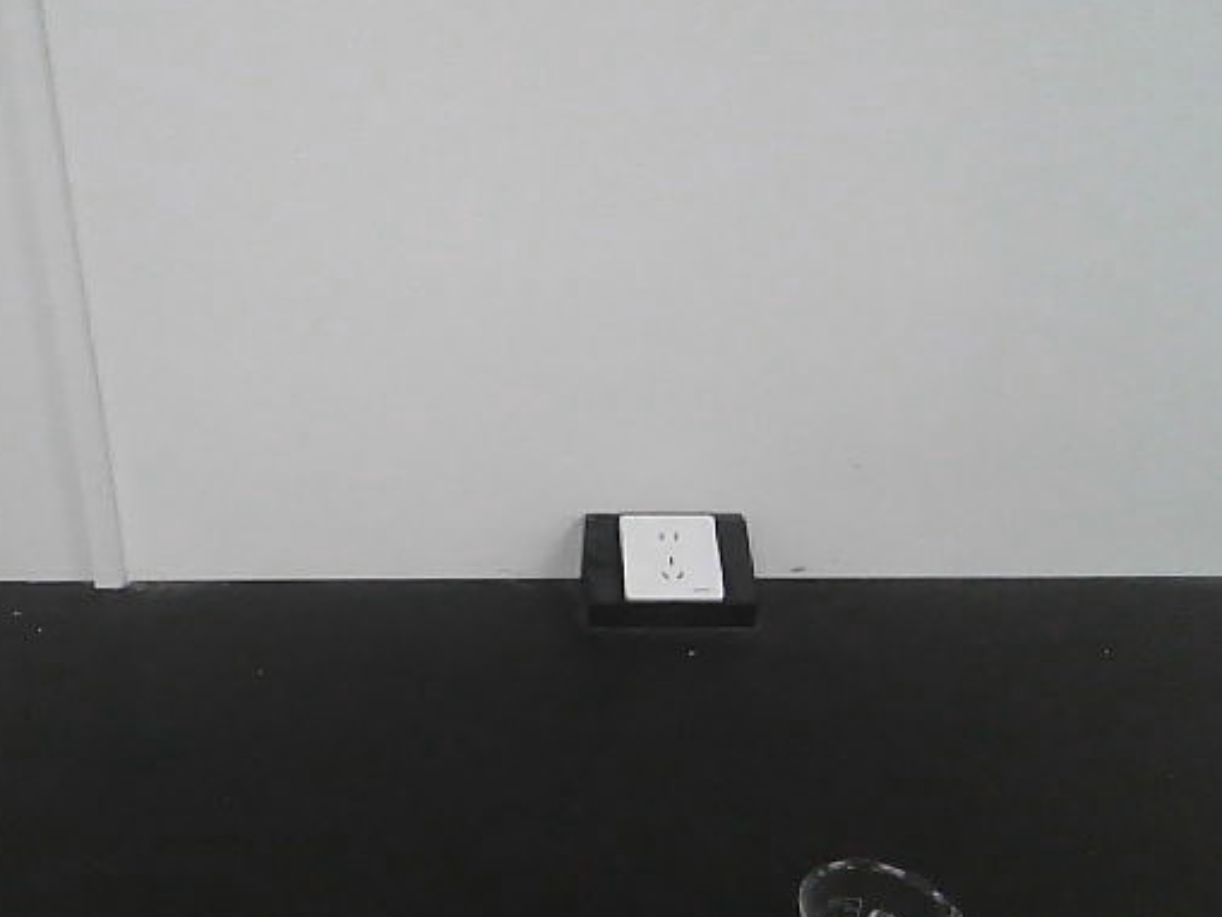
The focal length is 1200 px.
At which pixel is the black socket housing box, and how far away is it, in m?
(639, 570), 1.027 m
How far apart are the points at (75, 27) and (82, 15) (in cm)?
1.1
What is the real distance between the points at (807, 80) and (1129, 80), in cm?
26.0
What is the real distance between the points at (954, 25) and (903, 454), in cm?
35.7
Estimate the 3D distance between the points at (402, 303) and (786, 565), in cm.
42.2
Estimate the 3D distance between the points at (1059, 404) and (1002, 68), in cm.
29.8
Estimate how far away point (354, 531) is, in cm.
108.6
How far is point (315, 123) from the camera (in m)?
0.935
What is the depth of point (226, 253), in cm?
97.4
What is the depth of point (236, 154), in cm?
94.4
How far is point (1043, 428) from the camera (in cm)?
105.6
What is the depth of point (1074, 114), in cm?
93.8
